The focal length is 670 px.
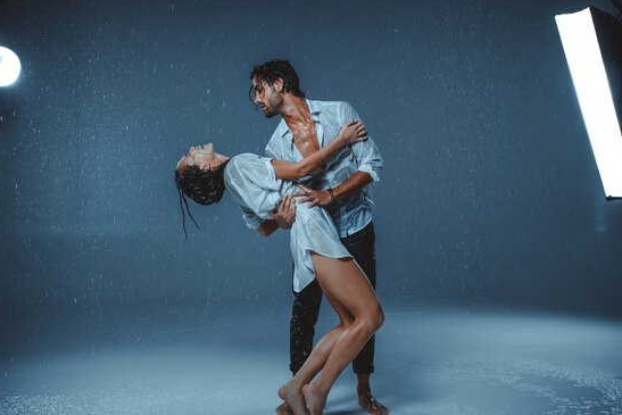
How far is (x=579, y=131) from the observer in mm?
5632

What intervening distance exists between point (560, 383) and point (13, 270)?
4.20m

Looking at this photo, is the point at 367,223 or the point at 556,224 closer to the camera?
the point at 367,223

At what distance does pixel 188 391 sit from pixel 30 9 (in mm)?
3814

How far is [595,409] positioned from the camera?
260 centimetres

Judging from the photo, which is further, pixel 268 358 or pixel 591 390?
pixel 268 358

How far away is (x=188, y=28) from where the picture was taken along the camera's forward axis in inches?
223

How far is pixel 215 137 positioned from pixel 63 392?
3.14 m

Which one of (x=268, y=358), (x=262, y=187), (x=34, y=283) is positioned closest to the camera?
(x=262, y=187)

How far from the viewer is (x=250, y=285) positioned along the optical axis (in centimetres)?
564

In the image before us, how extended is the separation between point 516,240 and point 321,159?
12.4 feet

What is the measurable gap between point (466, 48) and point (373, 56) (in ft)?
2.62

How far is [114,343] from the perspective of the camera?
151 inches

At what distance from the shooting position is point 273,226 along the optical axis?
2658mm

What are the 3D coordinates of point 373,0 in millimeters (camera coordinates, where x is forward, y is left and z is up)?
(5724, -534, 1769)

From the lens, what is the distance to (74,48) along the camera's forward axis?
547 centimetres

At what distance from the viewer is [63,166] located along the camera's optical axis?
5.54 meters

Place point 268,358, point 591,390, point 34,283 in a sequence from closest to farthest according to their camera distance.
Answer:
point 591,390 → point 268,358 → point 34,283

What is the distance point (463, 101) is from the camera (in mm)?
5775

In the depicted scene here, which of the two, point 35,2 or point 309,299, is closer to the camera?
point 309,299

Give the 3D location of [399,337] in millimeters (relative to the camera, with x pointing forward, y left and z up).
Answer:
(4038, -538, -787)

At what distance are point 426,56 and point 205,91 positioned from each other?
1932mm

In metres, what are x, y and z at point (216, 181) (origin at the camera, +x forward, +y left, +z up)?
(2.49, 0.35, 0.10)
